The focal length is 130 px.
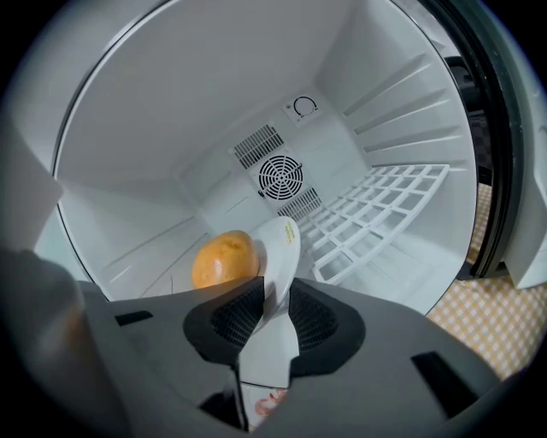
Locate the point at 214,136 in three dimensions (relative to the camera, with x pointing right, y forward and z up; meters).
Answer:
(-0.106, 0.198, 0.144)

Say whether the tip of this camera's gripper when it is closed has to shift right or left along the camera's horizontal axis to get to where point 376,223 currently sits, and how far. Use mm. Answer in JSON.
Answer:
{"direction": "right", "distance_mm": 112}

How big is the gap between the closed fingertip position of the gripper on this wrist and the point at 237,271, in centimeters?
2.9

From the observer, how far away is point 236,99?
0.143 metres

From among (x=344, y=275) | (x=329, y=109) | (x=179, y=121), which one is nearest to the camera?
(x=344, y=275)

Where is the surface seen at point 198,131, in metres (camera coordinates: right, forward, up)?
(-0.114, 0.157, 0.129)

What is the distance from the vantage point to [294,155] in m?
0.232

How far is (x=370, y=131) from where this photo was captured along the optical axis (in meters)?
0.171

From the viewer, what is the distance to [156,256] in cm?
11.7

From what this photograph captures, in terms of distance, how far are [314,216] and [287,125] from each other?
0.596ft

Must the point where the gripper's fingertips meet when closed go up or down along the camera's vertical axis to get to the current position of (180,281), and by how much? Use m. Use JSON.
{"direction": "down", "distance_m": 0.025}

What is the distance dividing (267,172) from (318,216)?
12.4cm

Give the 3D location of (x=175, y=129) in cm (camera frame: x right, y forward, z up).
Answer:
(-12.6, 12.3, 11.2)

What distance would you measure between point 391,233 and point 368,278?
19.5 cm

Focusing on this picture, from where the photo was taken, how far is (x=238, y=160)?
231 millimetres

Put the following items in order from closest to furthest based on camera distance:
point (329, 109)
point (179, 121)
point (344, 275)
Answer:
point (344, 275) → point (179, 121) → point (329, 109)

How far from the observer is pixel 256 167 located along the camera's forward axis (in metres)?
0.234

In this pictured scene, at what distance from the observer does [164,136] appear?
0.117 meters

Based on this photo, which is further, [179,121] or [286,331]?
[286,331]

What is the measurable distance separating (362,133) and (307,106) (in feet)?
0.391

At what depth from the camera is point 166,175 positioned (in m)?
0.193

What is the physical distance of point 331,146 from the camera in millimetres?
228

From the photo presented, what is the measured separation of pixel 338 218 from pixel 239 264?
142 mm

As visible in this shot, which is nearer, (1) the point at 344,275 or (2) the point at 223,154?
(1) the point at 344,275

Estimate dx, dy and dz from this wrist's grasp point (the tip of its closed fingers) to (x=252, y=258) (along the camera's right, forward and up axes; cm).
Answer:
(-1.4, 1.6, 1.2)

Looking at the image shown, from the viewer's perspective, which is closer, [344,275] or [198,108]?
[344,275]

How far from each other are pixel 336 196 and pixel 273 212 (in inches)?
5.22
